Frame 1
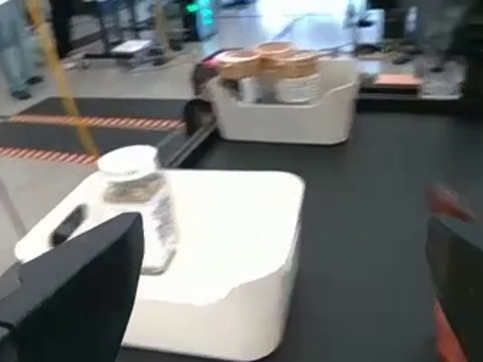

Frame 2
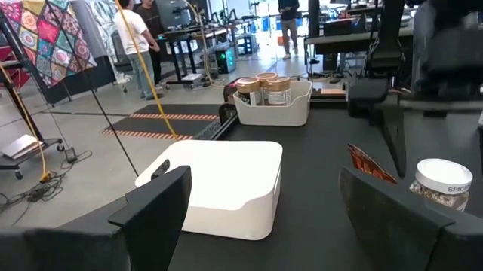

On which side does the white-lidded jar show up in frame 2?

right

